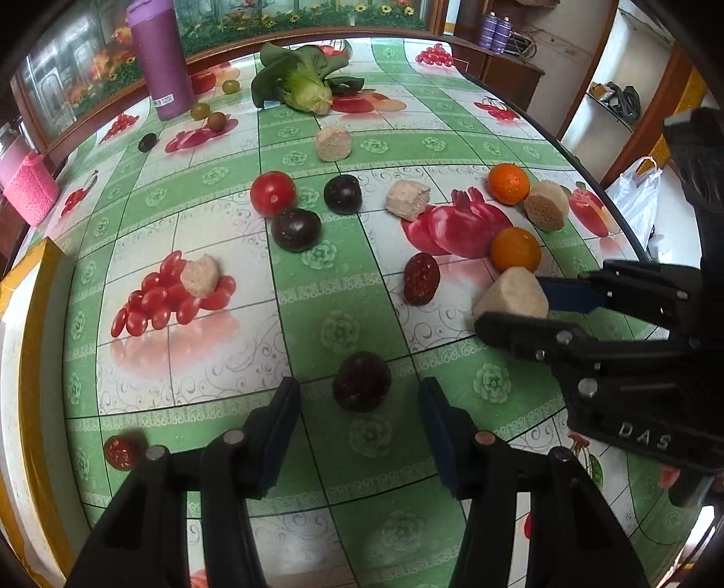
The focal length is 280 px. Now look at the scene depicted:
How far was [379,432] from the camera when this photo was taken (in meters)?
0.118

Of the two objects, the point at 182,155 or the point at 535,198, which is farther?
the point at 182,155

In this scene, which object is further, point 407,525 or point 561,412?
point 561,412

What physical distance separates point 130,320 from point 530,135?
449mm

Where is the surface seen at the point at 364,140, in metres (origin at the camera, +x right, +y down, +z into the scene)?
(0.006, -0.149, 0.209)

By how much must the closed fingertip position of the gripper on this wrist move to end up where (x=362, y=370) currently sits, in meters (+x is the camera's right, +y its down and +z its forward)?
(0.002, -0.011, -0.021)

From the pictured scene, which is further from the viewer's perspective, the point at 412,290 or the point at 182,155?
the point at 182,155

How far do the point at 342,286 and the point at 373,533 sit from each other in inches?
4.98

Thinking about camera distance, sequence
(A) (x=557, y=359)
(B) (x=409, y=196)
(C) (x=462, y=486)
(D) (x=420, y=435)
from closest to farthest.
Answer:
(C) (x=462, y=486) < (A) (x=557, y=359) < (D) (x=420, y=435) < (B) (x=409, y=196)

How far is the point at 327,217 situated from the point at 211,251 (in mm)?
76

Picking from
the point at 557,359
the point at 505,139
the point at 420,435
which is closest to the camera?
the point at 557,359

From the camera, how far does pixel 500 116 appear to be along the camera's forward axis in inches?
10.51

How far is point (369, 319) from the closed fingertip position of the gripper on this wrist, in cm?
3.3

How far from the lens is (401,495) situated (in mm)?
105

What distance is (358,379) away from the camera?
0.108 m

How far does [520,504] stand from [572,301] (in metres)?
0.111

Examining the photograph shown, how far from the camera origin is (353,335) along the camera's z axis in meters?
0.137

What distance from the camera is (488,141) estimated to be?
0.230m

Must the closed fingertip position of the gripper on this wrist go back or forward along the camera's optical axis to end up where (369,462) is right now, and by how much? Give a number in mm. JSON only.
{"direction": "back", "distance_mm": 18}

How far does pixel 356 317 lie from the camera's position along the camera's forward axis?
0.463 ft

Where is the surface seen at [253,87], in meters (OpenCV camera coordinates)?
(-0.101, -0.218, 0.190)

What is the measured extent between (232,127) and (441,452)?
32.0 cm

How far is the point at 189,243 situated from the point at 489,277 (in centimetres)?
19.4

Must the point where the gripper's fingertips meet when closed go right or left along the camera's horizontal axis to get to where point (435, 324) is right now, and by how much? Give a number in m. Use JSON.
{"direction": "right", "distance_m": 0.041}

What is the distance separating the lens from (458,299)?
0.149m

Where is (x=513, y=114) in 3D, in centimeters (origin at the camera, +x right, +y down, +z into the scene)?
(22.0, -27.9, 27.2)

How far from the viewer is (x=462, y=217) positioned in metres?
0.176
